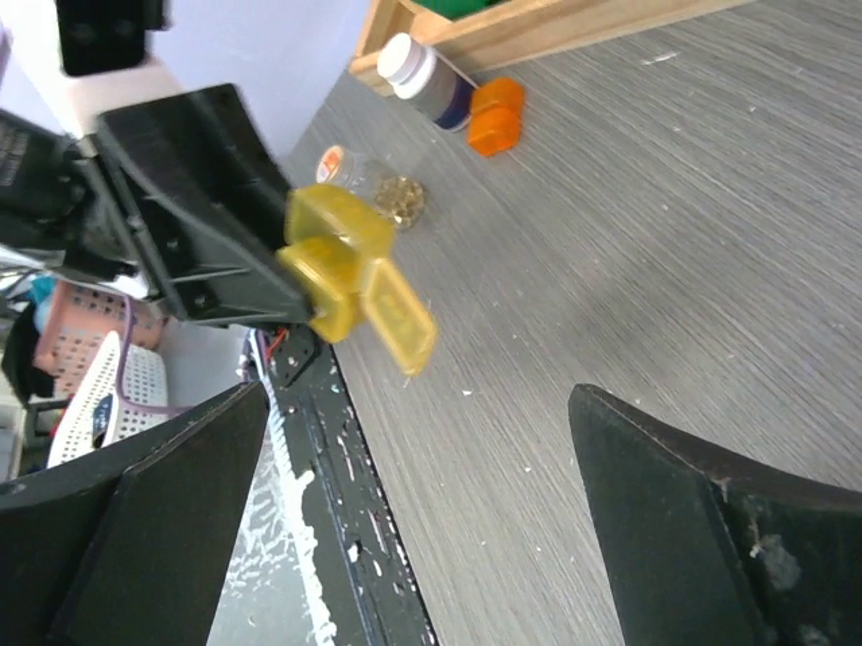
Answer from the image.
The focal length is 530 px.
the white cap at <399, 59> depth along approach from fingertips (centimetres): 37
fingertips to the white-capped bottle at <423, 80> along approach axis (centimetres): 36
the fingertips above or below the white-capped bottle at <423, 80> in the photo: below
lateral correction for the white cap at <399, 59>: left
